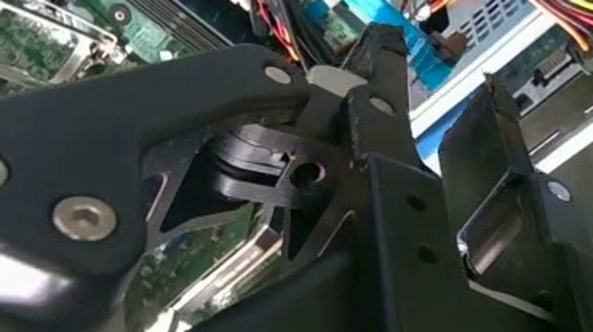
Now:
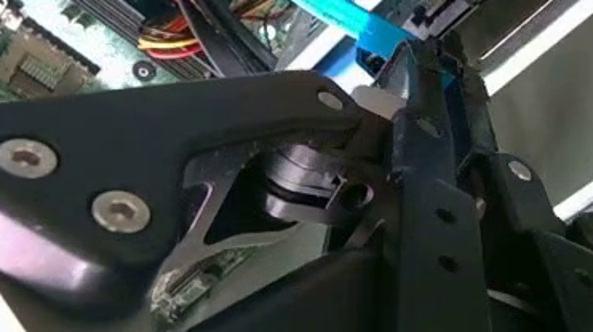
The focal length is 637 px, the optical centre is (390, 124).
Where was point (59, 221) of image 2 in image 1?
on the gripper
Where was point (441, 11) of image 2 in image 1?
[557, 74]
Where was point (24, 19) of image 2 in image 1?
[129, 54]
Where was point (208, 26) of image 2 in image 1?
hidden
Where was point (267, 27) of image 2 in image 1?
hidden
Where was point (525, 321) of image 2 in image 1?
on the gripper
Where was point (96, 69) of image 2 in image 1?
hidden
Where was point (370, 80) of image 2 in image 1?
hidden
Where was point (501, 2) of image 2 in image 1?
out of view
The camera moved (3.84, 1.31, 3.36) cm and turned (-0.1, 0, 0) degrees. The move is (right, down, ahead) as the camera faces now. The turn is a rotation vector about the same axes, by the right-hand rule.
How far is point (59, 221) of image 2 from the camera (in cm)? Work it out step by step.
Same point in image 1: it moves with the camera, so can't triangulate
Depth by eye ≈ 6.4 cm
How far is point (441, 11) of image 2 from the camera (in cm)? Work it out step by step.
Same point in image 1: (557, 74)
Lens distortion: small
Without the rotation = (557, 74) rotated by (0.1, 0, 0) degrees = (557, 73)
Disparity in x = 557 - 441 = 116 px
Pixels from centre = 557 - 390 = 167 px
Depth = (focal length * move right - pixels from centre * move ahead) / disparity = (637 * 3.84 - 167 * 3.36) / 116 = (2446.08 - 561.12) / 116 = 1884.96 / 116 = 16.2 cm
